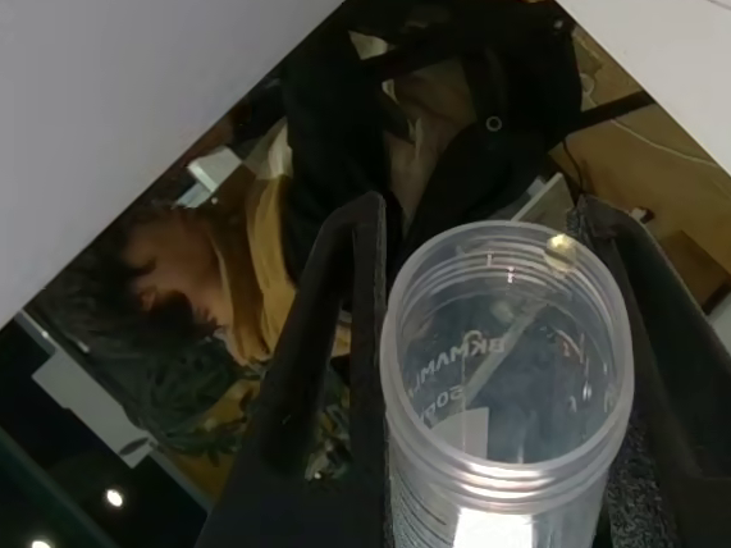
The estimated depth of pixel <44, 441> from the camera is 11 ft.
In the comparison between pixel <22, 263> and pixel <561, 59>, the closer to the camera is pixel <22, 263>.
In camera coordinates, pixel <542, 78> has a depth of 4 ft.
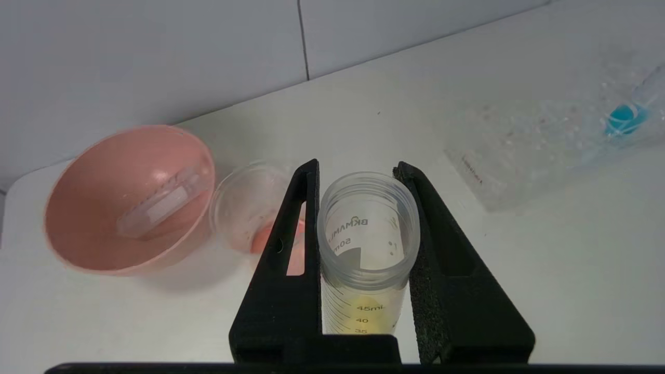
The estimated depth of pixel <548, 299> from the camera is 1 ft.
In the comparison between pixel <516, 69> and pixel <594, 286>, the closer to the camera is pixel <594, 286>.
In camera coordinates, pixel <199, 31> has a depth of 1 ft.
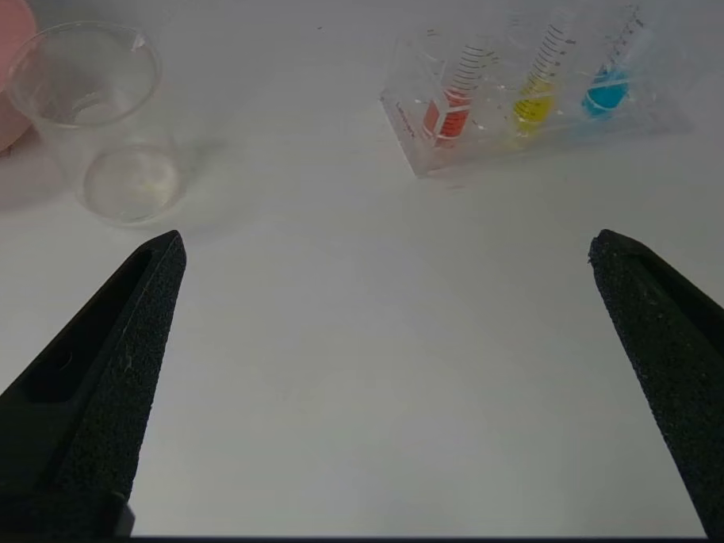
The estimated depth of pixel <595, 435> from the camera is 1 ft.
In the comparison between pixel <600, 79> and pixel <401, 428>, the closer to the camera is pixel <401, 428>.
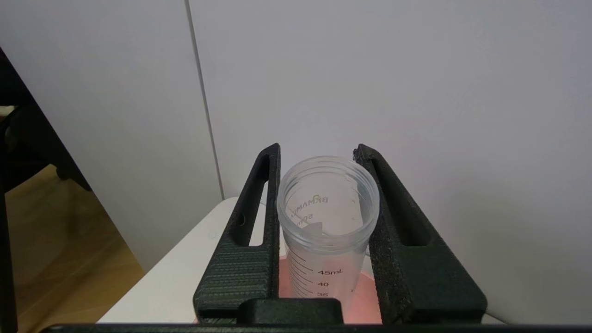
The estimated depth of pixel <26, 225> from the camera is 4 ft.
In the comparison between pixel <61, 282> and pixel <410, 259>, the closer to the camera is pixel <410, 259>.
